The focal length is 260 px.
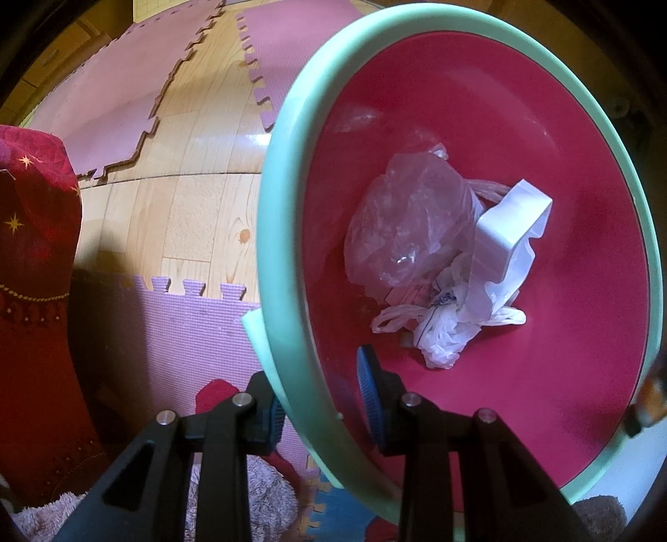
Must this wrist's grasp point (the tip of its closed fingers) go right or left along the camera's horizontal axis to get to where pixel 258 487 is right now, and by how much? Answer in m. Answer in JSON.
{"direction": "left", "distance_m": 0.072}

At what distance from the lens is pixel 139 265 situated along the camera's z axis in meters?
0.316

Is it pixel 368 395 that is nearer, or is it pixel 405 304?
pixel 368 395

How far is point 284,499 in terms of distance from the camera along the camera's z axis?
0.716 feet

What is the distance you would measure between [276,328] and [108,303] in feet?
1.439

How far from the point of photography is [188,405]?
1.026ft

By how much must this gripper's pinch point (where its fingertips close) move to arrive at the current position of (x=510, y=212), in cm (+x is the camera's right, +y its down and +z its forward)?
(12.5, -8.3, 0.4)

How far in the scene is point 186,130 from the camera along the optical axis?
0.313 metres

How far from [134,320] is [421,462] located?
41.7 centimetres

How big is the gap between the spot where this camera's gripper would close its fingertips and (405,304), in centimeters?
15.6

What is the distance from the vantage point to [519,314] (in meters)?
0.210

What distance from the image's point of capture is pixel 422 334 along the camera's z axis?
253mm

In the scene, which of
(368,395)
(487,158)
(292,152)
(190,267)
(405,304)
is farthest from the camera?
(190,267)

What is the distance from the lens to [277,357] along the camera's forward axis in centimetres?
6.3

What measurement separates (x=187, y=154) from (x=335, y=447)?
1.340 ft

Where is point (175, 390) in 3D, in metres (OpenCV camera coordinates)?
(-0.224, 0.160, 0.313)

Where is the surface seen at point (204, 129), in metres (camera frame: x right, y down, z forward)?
(-0.186, -0.238, 0.313)

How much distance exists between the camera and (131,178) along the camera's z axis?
0.316 m

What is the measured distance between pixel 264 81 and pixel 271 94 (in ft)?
0.117

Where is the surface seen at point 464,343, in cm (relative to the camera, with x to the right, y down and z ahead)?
(15.0, 6.5, 23.9)

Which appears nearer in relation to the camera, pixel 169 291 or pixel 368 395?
pixel 368 395

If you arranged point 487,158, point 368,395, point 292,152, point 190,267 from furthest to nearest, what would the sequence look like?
point 190,267
point 487,158
point 368,395
point 292,152

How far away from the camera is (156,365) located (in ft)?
1.029

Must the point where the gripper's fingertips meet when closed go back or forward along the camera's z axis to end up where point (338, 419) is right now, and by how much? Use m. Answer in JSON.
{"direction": "back", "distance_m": 0.064}

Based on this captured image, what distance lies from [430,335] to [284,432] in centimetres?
23.5

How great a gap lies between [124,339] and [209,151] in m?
0.325

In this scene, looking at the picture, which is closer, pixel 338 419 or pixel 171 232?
pixel 338 419
